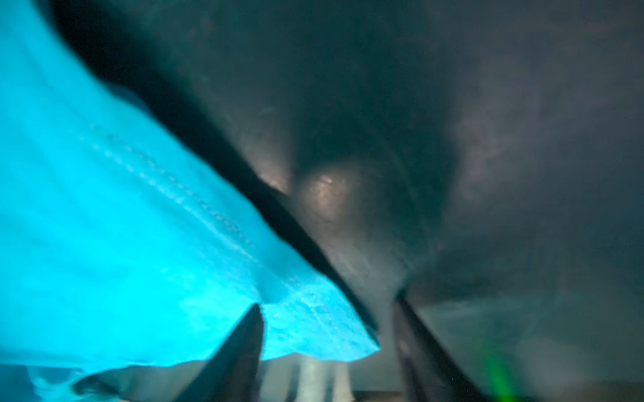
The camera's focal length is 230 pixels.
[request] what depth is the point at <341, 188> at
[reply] roughly 2.6 inches
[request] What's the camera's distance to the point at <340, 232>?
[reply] roughly 2.9 inches
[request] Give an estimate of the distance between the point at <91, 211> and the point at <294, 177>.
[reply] roughly 2.8 inches
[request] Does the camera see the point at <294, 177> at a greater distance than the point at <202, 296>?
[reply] no
